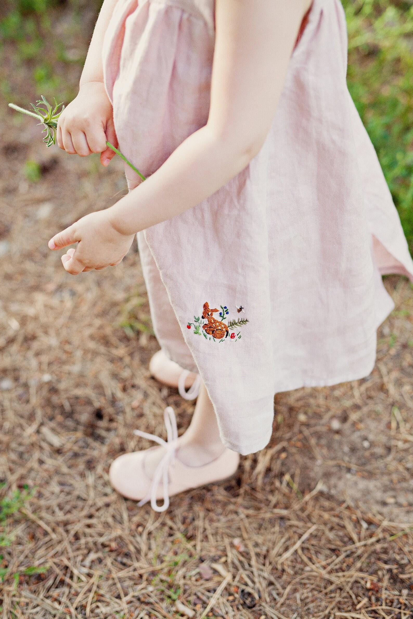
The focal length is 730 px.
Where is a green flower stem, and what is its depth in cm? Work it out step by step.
Location: (52, 127)
Endpoints: (8, 103), (145, 177)
Apparent span = √((145 − 8)² + (177 − 103)²) = 156 px
Real span ≈ 13.6 cm
Depth = focal length × real span / apparent span = 730 × 13.6 / 156 = 63.6 cm
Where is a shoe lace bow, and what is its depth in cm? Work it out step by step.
Location: (163, 462)
Endpoints: (156, 510), (169, 406)
Apparent span = √((169 − 156)² + (510 − 406)²) = 105 px
Real span ≈ 12.7 cm
Depth = focal length × real span / apparent span = 730 × 12.7 / 105 = 88.3 cm
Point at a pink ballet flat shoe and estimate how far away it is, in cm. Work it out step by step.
Location: (166, 470)
Endpoints: (109, 478), (239, 459)
Apparent span = √((239 − 109)² + (478 − 459)²) = 131 px
Real span ≈ 15.9 cm
Depth = focal length × real span / apparent span = 730 × 15.9 / 131 = 88.6 cm
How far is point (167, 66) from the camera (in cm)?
58.6
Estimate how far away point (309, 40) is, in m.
0.598
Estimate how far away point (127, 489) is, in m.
0.880
